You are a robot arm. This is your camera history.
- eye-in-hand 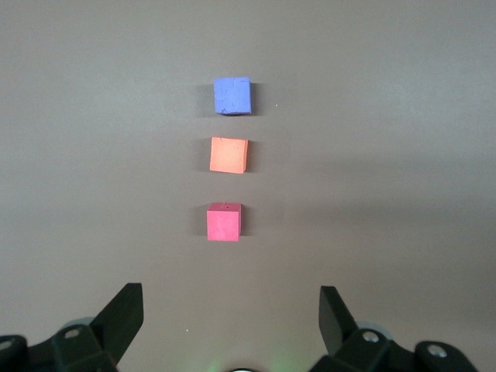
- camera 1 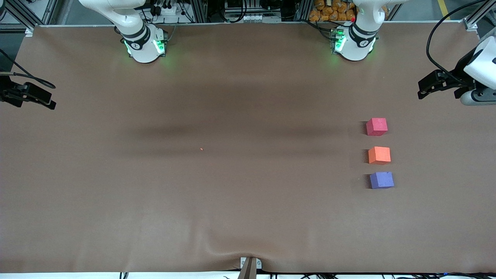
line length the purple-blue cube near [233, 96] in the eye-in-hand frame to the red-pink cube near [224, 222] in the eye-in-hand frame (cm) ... 22.8
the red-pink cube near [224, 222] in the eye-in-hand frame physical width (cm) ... 6.6
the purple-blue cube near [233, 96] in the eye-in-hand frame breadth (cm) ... 6.5
